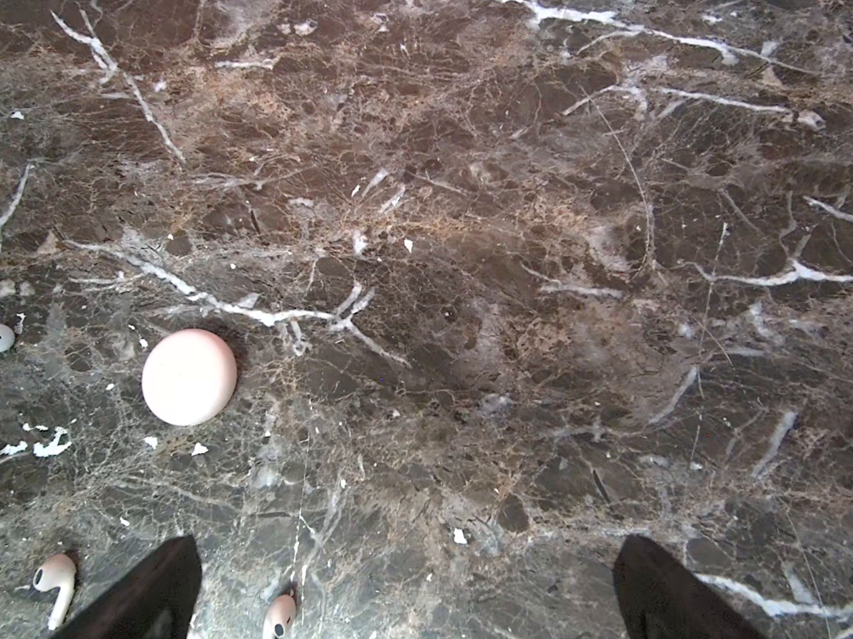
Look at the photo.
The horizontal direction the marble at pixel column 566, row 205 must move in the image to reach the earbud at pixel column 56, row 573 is left.
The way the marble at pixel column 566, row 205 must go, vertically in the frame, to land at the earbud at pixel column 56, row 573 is down.
